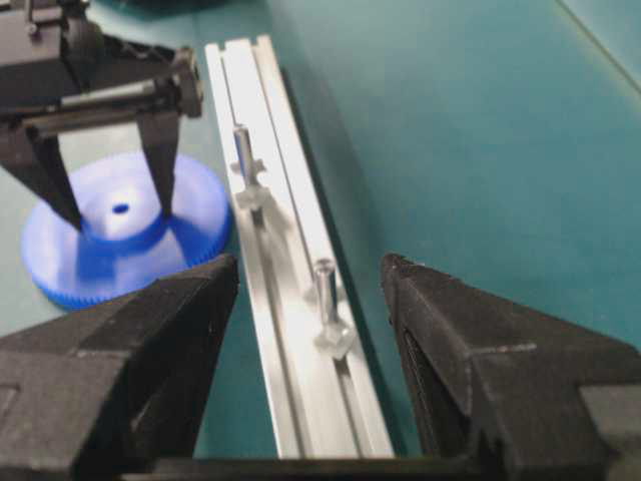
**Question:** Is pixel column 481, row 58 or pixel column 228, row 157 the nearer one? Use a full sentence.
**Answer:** Between pixel column 228, row 157 and pixel column 481, row 58, the nearer to the camera turns out to be pixel column 228, row 157.

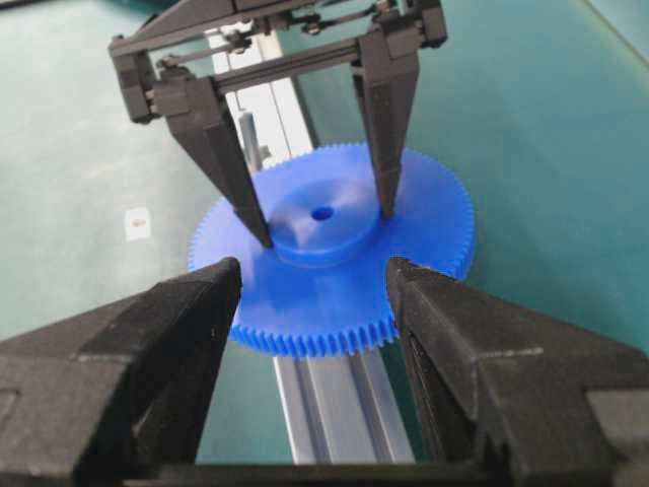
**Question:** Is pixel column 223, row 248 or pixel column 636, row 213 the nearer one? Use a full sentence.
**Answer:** Between pixel column 636, row 213 and pixel column 223, row 248, the nearer to the camera turns out to be pixel column 223, row 248.

